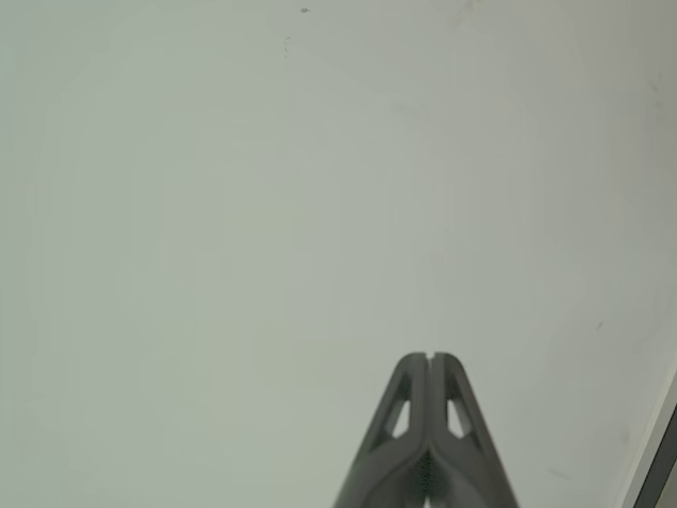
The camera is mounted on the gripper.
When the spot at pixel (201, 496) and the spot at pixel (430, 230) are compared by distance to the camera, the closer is the spot at pixel (430, 230).
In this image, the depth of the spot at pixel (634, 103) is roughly 0.549 m.
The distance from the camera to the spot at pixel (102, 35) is 0.598 m.
